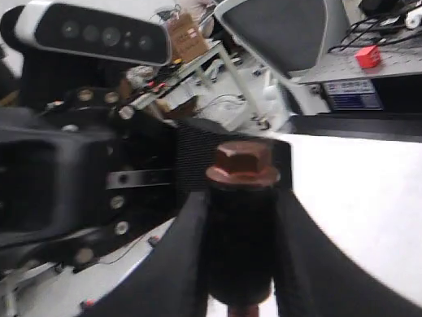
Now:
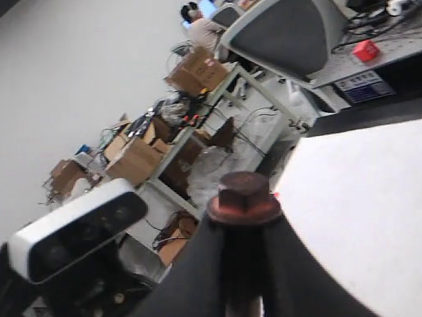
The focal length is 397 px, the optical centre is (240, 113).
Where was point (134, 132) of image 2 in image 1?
hidden
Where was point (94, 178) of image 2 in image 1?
hidden
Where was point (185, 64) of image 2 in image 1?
[167, 27]
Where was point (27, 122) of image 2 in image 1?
out of view
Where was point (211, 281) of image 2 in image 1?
on the gripper
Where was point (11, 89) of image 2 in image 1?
out of view
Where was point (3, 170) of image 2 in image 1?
out of view
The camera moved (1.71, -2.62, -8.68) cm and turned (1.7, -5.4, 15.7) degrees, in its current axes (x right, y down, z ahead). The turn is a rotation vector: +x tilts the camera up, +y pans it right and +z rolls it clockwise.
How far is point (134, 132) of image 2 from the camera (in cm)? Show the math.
Match in image 1: hidden, so can't triangulate
Estimated depth ≈ 253.7 cm
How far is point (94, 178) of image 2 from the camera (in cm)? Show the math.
Match in image 1: hidden, so can't triangulate
Estimated depth ≈ 361.0 cm
